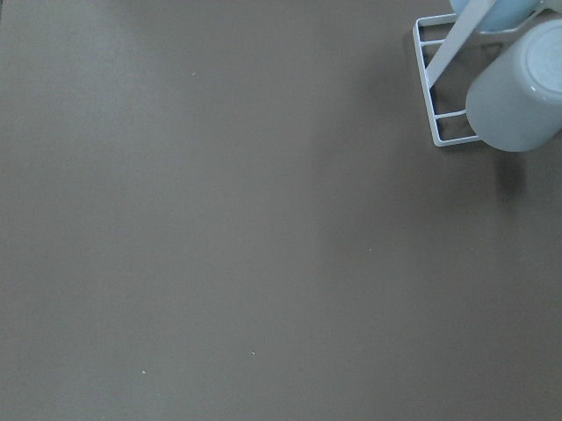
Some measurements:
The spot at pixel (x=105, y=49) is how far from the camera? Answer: 44.2 cm.
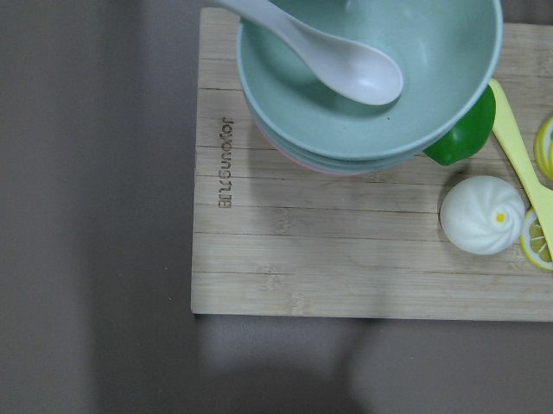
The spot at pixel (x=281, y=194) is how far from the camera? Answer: 31.8 cm.
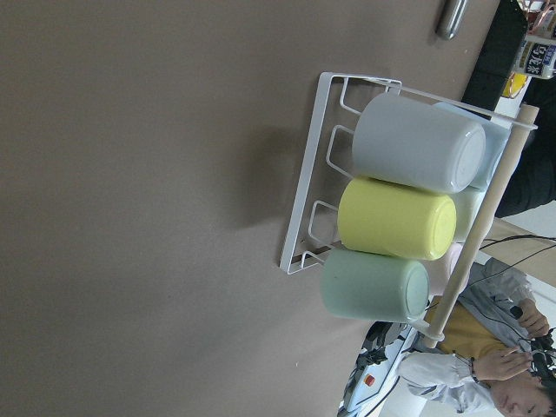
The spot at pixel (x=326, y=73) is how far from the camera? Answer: 38.4 cm.
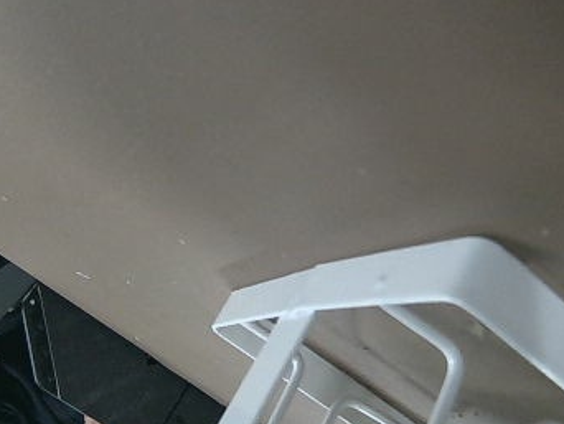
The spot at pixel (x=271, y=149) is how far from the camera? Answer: 15.6 cm.
